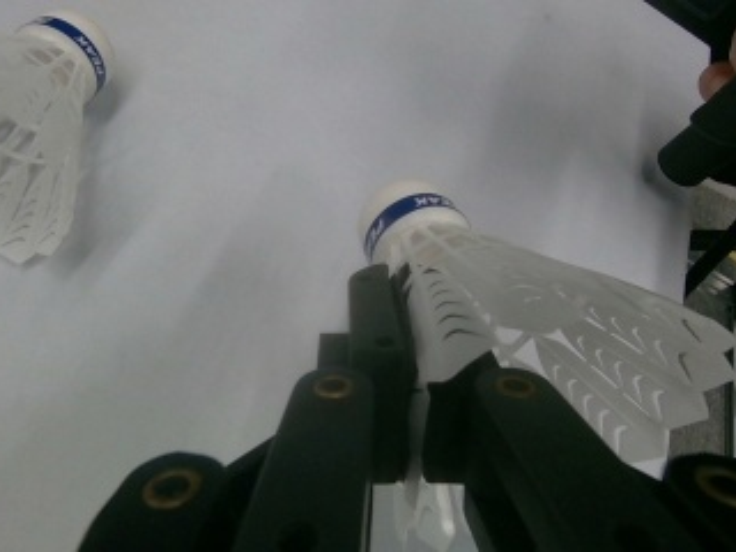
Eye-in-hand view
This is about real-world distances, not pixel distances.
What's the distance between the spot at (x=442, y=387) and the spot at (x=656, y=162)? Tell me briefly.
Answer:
Approximately 24.4 cm.
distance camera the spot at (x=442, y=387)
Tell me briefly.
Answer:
Its depth is about 7.7 cm.
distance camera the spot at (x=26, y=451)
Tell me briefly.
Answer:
Close to 12.4 cm.
